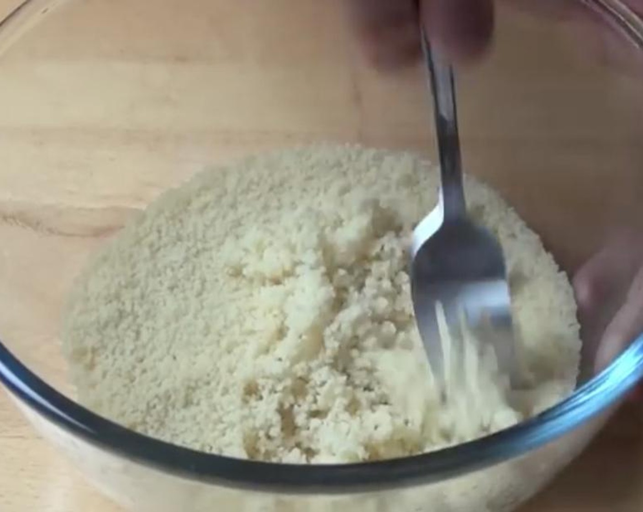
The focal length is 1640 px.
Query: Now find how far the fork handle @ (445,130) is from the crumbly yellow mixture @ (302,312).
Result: The Euclidean distance from the crumbly yellow mixture @ (302,312) to the fork handle @ (445,130) measures 67 mm.
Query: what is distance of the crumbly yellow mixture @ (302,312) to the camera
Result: Measured from the camera, the crumbly yellow mixture @ (302,312) is 463 mm away.
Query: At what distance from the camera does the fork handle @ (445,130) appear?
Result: The distance between the camera and the fork handle @ (445,130) comes out to 471 mm.
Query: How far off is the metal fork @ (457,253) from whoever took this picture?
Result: The z-distance from the camera to the metal fork @ (457,253) is 472 mm.
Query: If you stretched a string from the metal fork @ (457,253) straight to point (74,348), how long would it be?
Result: The 3D distance between the metal fork @ (457,253) and point (74,348) comes to 113 mm.
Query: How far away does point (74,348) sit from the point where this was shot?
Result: The depth of point (74,348) is 467 mm.
